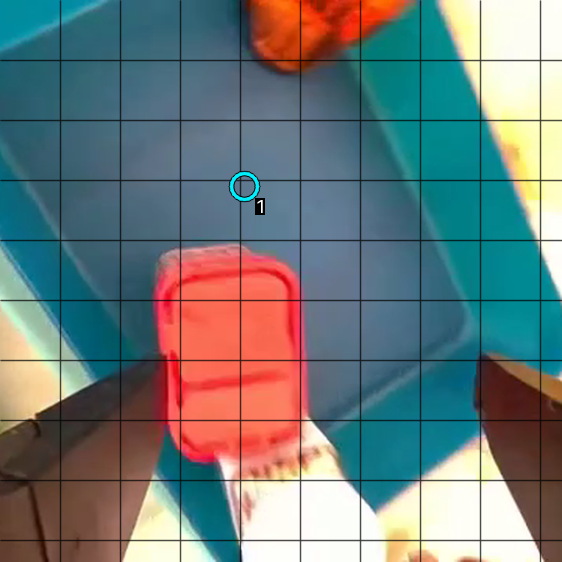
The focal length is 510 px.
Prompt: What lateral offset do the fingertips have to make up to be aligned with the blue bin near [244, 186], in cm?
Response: Something like 2.8 cm to the left.

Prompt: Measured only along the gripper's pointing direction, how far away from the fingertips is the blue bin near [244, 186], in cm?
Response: 15.3 cm ahead.

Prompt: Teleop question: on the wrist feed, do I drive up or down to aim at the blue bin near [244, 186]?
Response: Camera frame says up.

